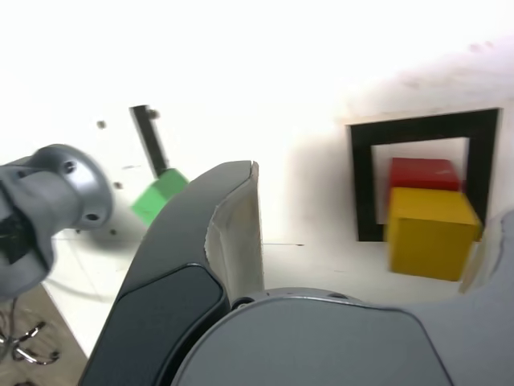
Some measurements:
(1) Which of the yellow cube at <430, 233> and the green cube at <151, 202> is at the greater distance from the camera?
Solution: the green cube
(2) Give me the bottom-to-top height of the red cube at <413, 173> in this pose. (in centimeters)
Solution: 4.0 centimetres
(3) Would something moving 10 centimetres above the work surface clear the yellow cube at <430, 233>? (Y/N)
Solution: Y
